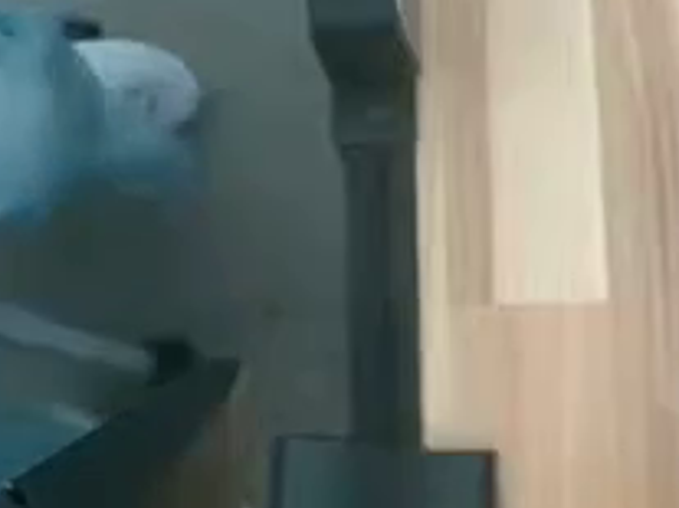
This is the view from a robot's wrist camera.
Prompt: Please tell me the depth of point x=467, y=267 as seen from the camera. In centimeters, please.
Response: ~31.7 centimeters

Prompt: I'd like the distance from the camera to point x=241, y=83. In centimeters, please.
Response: ~122.3 centimeters

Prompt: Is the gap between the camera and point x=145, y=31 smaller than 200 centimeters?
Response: yes

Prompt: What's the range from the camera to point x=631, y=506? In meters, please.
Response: ~0.301 meters

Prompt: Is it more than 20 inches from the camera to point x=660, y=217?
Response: no

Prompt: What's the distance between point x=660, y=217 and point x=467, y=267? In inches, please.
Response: ~2.3 inches

